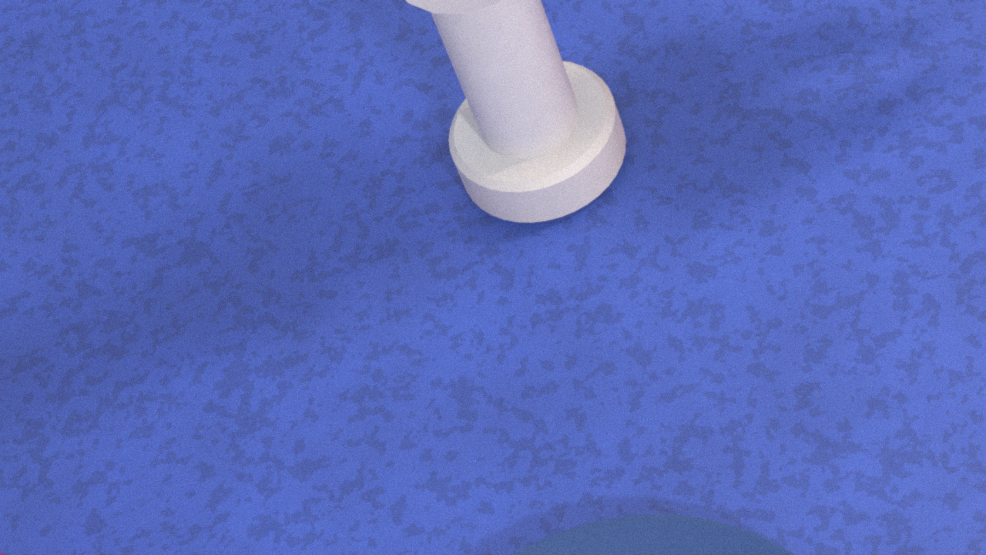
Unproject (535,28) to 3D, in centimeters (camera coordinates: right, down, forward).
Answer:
(2.2, -12.9, 120.7)

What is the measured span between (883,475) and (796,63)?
0.912 ft

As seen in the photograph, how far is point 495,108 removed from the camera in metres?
1.24

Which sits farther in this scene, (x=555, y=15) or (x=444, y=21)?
(x=555, y=15)

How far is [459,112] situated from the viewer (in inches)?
51.19

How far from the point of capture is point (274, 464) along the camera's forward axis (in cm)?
123.1

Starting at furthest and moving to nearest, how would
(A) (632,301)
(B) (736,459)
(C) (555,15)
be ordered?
(C) (555,15)
(A) (632,301)
(B) (736,459)

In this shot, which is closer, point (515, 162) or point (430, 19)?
point (515, 162)

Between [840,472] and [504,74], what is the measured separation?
0.27 metres

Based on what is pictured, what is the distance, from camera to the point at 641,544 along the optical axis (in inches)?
44.08

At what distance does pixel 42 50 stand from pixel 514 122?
0.38 m

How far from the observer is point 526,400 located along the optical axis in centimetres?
121.3

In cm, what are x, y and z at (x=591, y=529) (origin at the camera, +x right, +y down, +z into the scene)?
(4.8, 12.2, 112.7)

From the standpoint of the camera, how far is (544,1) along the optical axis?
138.5cm

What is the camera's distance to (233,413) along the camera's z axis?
1.26 meters

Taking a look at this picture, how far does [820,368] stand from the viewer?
1177 millimetres

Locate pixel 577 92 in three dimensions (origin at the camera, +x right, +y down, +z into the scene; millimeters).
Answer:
(47, -103, 1286)

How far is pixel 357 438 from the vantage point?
1.23m

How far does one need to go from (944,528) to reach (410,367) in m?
0.30

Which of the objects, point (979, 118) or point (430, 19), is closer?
point (979, 118)

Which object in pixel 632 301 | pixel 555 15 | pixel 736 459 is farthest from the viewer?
pixel 555 15

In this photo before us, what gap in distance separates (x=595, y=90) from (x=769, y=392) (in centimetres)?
21.1

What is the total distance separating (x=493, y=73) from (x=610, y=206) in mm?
113
